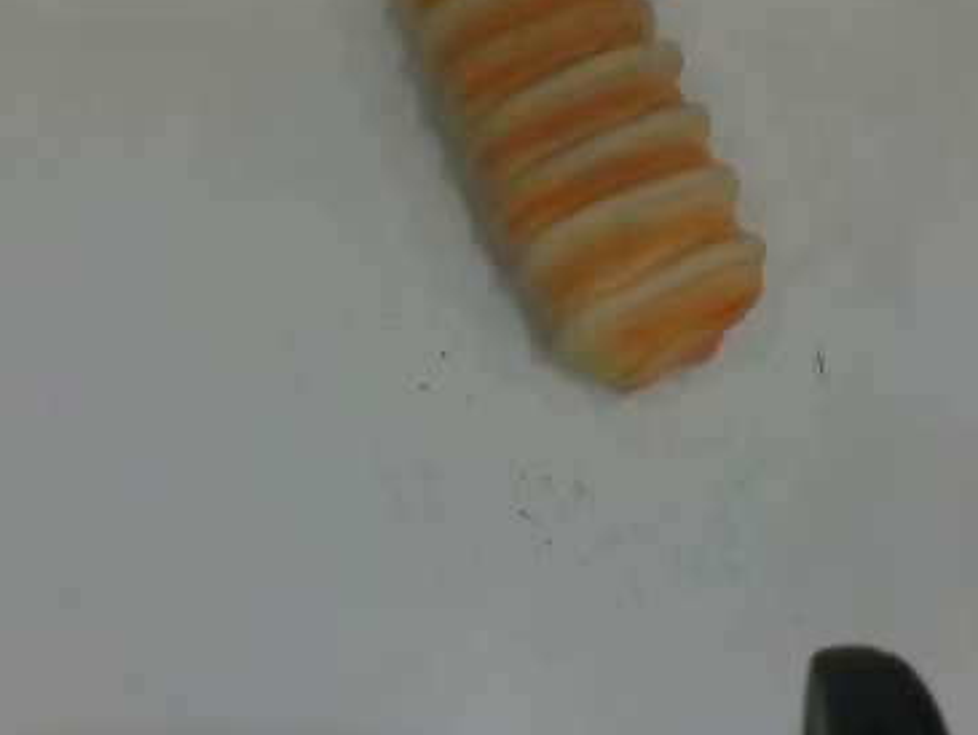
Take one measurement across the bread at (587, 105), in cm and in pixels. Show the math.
Physical size ≈ 6.1 cm
Endpoints: (462, 160), (678, 66)
Size in pixels = √((678 − 462)² + (160 − 66)²) = 236 px
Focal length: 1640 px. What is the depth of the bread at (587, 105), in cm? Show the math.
Depth = focal length × physical size / size in pixels = 1640 × 6.1 / 236 = 42.4 cm
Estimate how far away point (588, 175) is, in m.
0.408
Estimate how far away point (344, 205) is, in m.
0.436
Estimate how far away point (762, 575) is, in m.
0.430
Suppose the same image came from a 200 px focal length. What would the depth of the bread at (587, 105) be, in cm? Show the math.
Depth = focal length × physical size / size in pixels = 200 × 6.1 / 236 = 5.2 cm
